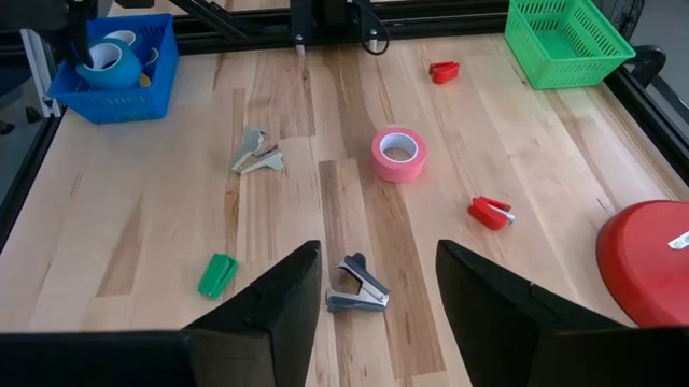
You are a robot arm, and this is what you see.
Prompt: How long is the red stapler in actual size?
Response: 4.7cm

Prompt: I'd like to know the width of the red stapler.
Response: 3.0cm

Prompt: Figure out whether the grey staple remover or the red stapler is nearer the camera.
Response: The grey staple remover

